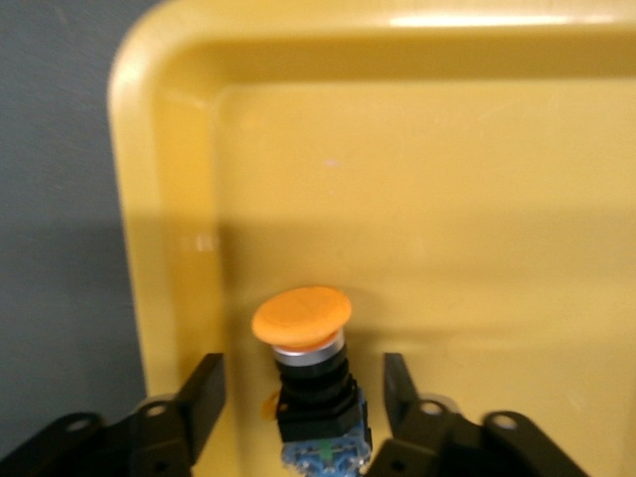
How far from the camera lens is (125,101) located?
12.2 cm

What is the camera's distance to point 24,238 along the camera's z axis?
0.174m

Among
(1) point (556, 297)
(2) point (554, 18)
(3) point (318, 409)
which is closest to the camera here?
(2) point (554, 18)

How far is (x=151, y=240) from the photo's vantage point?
13.3 cm

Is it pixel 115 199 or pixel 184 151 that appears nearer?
pixel 184 151

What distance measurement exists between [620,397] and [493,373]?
6.1 centimetres

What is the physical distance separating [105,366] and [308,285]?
11.0cm

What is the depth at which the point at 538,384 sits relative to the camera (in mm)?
177

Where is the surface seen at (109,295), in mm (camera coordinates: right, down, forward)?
(-99, 26, 179)

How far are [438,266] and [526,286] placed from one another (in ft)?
0.130

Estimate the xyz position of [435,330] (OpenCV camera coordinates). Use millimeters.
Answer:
(52, 41, 173)

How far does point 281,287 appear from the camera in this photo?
0.170 meters

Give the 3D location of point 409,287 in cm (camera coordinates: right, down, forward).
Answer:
(3.9, 2.1, 16.8)

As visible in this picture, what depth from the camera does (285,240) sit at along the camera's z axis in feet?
0.542

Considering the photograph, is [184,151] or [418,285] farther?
[418,285]

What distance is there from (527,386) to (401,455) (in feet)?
0.401

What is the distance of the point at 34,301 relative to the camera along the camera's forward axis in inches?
7.13

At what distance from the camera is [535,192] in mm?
157

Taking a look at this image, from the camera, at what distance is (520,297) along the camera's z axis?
0.550 feet

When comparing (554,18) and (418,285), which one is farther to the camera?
(418,285)

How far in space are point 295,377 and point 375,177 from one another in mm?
84

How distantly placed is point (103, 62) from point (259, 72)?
0.067 metres

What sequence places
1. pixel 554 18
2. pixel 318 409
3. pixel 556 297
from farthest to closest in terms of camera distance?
pixel 556 297 → pixel 318 409 → pixel 554 18
